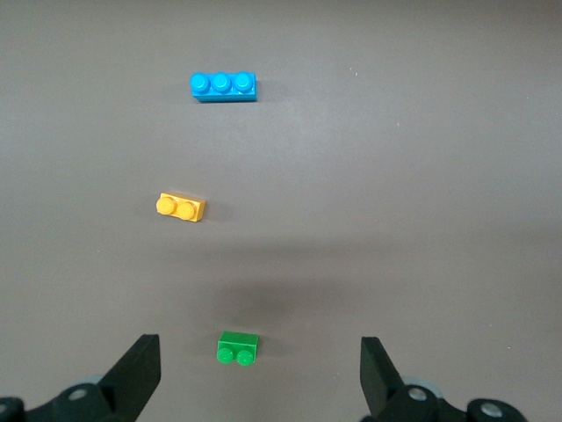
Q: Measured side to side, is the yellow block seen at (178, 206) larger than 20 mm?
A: Yes
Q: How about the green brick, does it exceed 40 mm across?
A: Yes
